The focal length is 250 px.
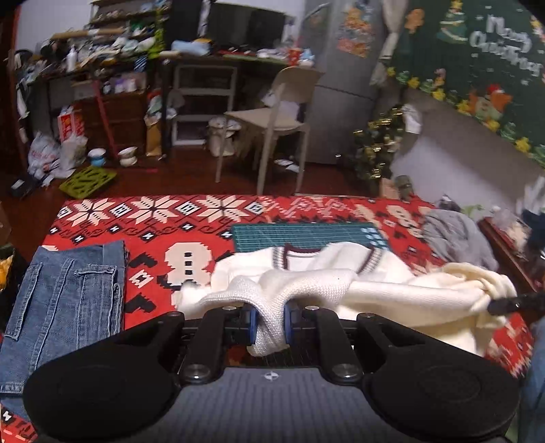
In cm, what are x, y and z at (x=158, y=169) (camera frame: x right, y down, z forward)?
(-73.5, -44.0, 149.0)

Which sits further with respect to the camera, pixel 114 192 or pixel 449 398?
pixel 114 192

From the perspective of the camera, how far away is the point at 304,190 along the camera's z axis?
5.133ft

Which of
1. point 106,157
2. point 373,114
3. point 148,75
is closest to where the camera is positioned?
point 148,75

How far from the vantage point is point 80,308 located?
21.8cm

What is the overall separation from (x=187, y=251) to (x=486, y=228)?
991 millimetres

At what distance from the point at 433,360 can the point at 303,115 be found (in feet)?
5.940

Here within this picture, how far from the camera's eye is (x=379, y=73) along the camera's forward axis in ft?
4.151

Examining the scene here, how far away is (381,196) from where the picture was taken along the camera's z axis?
4.467 feet

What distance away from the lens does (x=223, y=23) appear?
1352 millimetres

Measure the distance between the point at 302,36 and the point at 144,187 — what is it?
64.10 inches

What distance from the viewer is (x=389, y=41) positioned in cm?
109.7

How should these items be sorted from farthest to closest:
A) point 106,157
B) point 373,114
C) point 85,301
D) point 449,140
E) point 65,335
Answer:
point 373,114, point 106,157, point 449,140, point 85,301, point 65,335

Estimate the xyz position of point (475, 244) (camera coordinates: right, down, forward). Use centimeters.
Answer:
(45.8, 1.5, 43.6)

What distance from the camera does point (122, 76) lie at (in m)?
1.219

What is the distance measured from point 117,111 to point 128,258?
1.542m

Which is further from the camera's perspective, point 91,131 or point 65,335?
point 91,131

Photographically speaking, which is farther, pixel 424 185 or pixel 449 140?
pixel 424 185

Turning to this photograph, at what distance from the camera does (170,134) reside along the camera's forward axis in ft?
5.320

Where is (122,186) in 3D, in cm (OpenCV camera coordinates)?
(-88.8, -30.6, 129.6)

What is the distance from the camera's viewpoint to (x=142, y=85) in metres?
1.310

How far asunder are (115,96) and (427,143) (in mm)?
2029

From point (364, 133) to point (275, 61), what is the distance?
2.553ft
